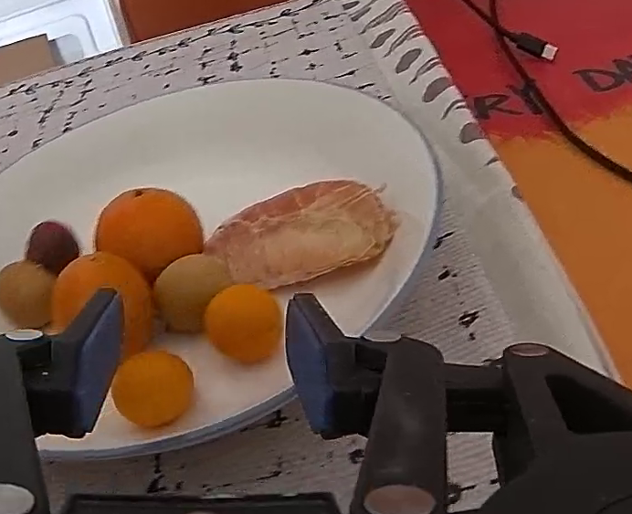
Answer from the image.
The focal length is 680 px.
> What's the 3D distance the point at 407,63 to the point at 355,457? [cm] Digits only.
23.2
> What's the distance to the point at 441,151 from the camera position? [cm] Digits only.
28.7
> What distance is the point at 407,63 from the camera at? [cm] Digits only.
35.5
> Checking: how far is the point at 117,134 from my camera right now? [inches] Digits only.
12.2
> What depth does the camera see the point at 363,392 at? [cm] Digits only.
9.6
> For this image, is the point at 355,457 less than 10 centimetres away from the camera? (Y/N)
N.
